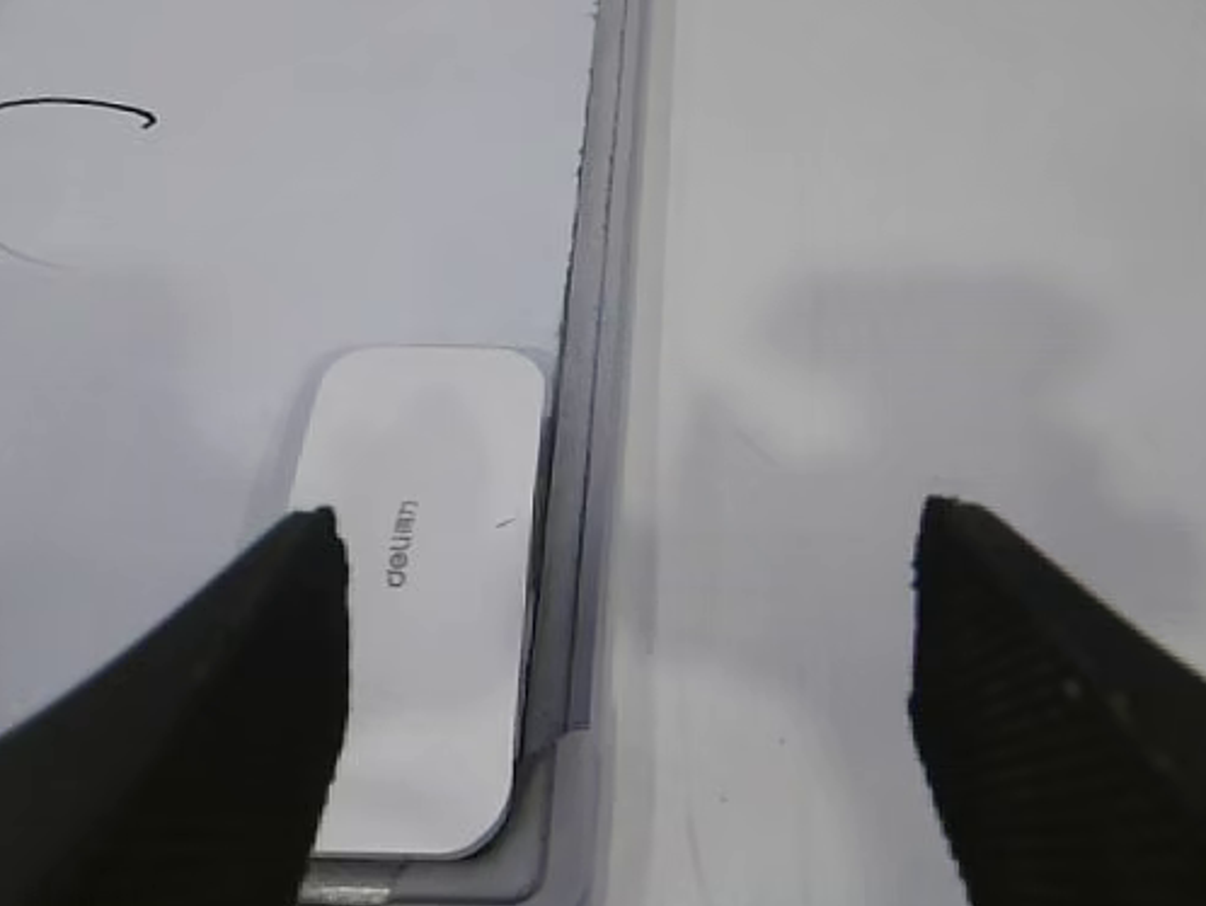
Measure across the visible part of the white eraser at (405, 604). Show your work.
True span ≈ 13.1 cm
Opposite edges: (386, 854), (425, 347)
Span in the image = sqrt((425 - 386)^2 + (854 - 347)^2) = 508 px
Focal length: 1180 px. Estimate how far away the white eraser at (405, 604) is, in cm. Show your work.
Depth = focal length * true span / span in the image = 1180 * 13.1 / 508 = 30.4 cm
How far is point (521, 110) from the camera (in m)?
0.424
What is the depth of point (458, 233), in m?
0.391
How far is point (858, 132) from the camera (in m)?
0.428
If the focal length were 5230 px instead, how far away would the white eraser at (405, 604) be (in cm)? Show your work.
Depth = focal length * true span / span in the image = 5230 * 13.1 / 508 = 134.9 cm
